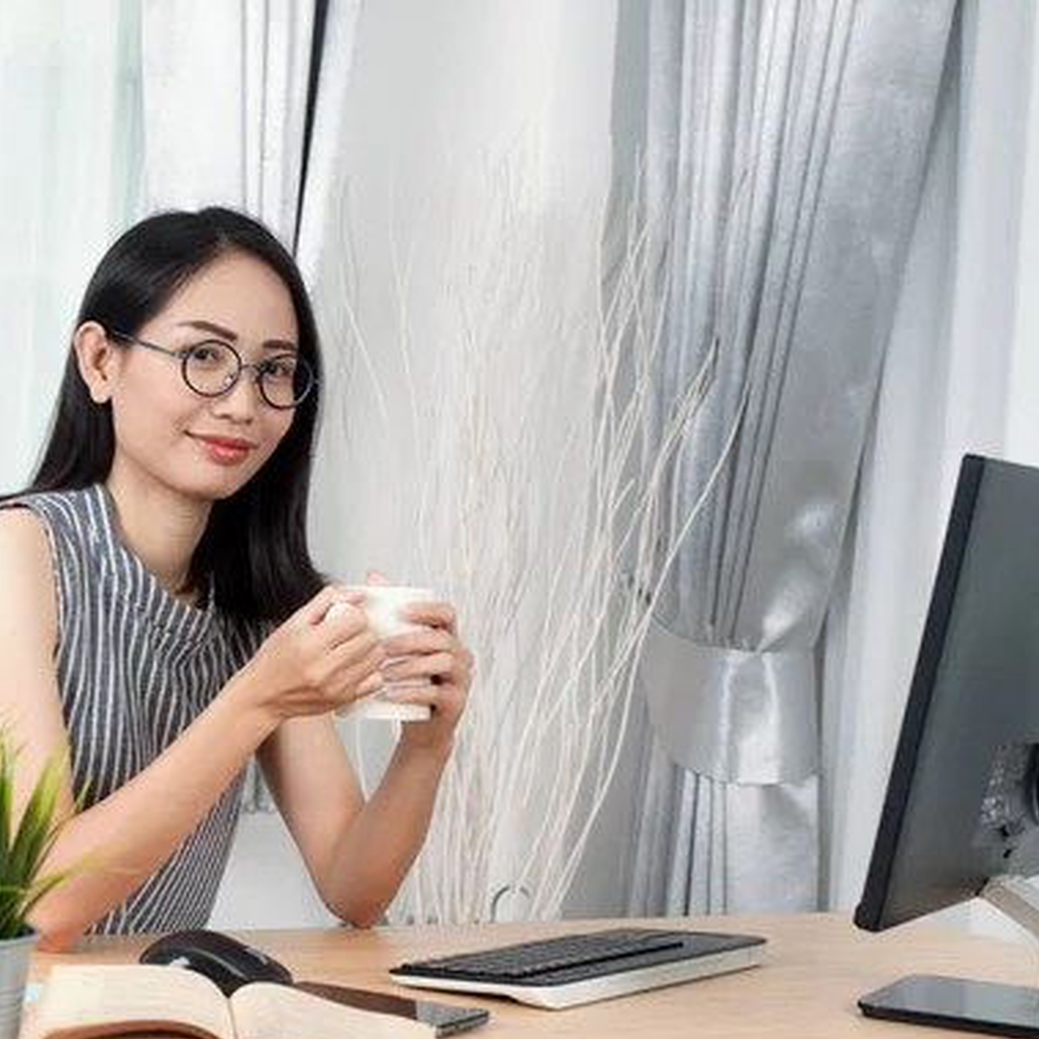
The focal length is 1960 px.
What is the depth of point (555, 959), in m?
1.474
